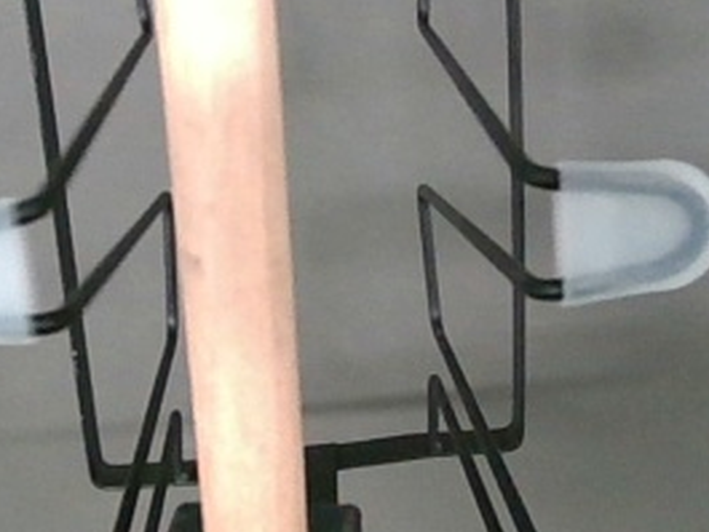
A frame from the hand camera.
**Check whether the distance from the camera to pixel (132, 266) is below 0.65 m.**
yes

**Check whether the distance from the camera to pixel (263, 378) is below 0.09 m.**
no

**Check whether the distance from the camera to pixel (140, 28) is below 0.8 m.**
yes

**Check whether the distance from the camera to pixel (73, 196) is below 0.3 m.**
no

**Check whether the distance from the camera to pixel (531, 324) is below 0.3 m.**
no

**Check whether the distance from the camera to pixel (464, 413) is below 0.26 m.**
no

